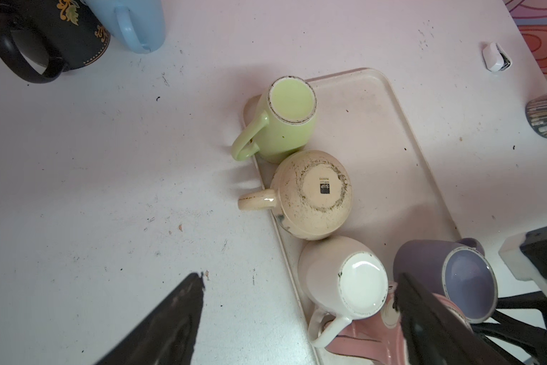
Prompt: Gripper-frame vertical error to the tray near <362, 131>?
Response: 6.2cm down.

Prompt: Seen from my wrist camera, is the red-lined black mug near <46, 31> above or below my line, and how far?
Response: 8.0cm up.

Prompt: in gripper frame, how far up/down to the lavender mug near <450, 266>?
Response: 14.3cm down.

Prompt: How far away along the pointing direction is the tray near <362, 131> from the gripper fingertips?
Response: 30.7cm.

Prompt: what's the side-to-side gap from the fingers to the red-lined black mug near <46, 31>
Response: 28.2cm left.

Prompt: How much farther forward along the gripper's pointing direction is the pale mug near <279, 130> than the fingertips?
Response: 18.5cm.

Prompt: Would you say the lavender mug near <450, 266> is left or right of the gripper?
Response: Right.

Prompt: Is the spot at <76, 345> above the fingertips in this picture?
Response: No.

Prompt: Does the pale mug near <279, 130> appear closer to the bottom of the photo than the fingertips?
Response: No.

